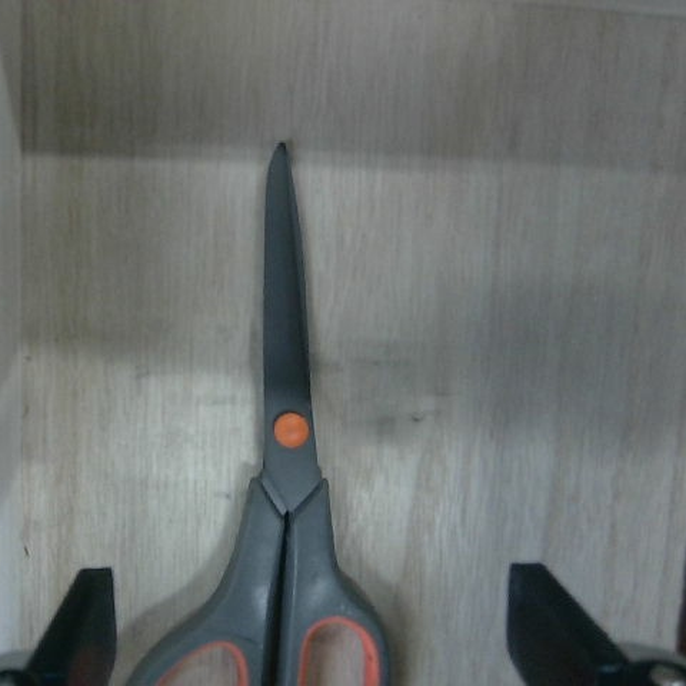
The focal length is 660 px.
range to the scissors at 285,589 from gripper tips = 3.6 centimetres.
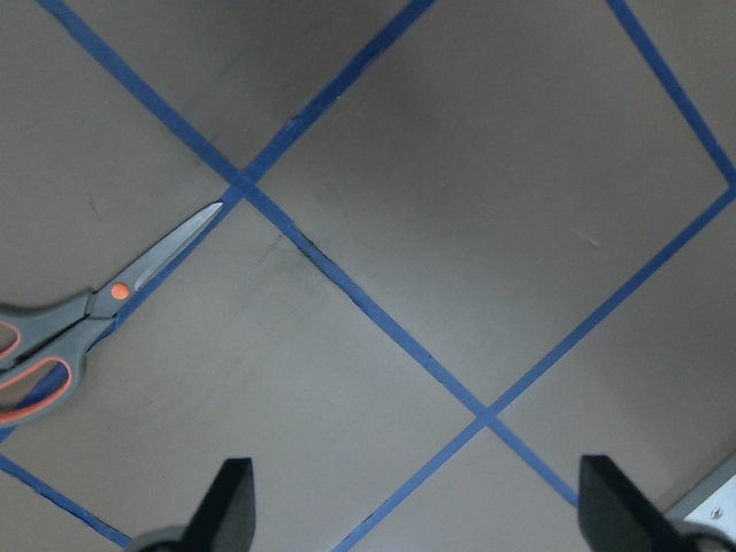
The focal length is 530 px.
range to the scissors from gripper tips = 26.3 centimetres.
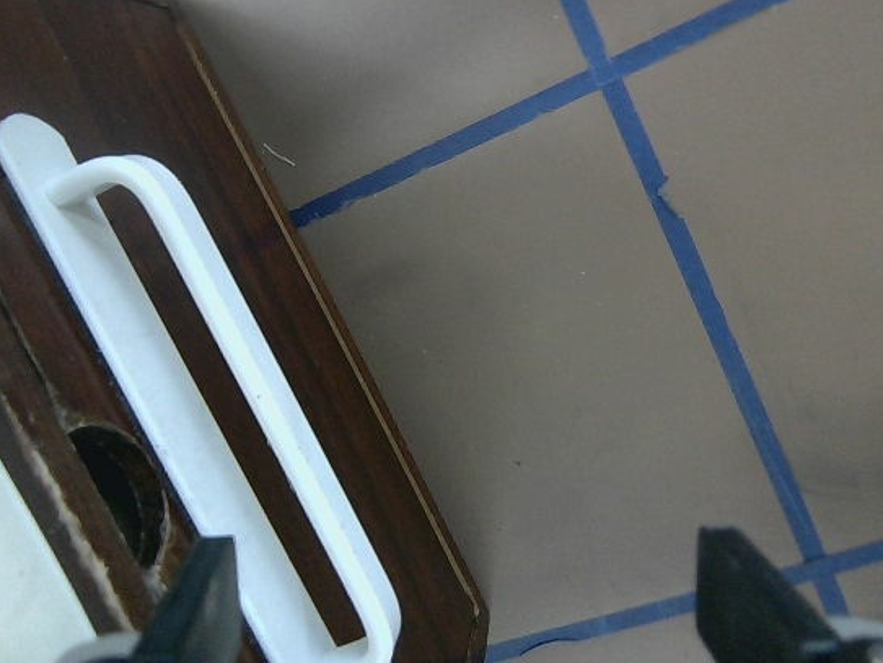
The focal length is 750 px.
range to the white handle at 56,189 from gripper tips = 14.3 centimetres.
